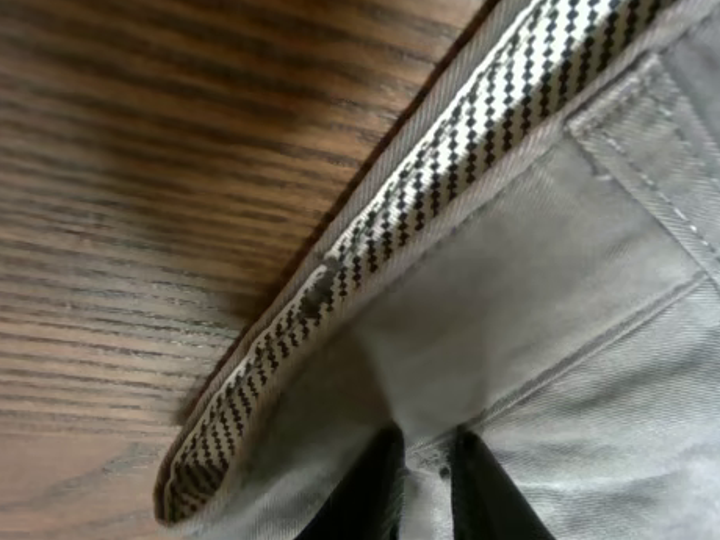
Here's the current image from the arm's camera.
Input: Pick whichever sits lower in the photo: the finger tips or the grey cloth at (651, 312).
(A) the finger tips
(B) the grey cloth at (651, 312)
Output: (A)
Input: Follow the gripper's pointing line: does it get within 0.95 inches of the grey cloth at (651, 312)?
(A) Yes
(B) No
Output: (B)
